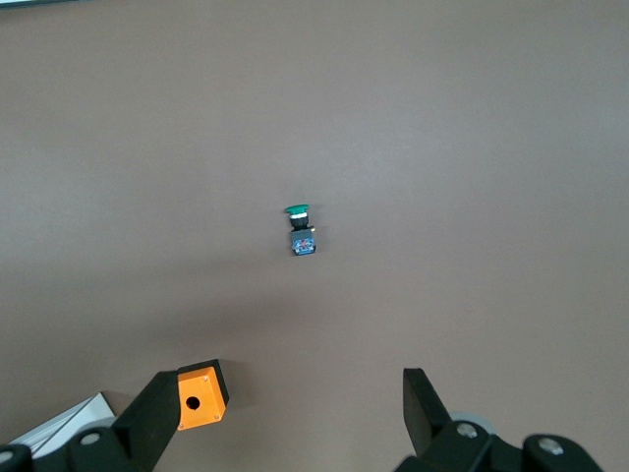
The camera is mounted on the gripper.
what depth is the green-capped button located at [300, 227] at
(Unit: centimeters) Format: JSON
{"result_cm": 61.1}
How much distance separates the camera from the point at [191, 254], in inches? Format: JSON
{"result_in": 25.0}
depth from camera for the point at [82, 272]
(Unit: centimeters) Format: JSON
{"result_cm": 64.0}
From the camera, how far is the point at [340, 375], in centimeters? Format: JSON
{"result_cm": 66.1}
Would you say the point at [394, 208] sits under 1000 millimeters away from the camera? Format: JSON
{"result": true}
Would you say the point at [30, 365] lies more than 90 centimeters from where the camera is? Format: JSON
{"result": false}
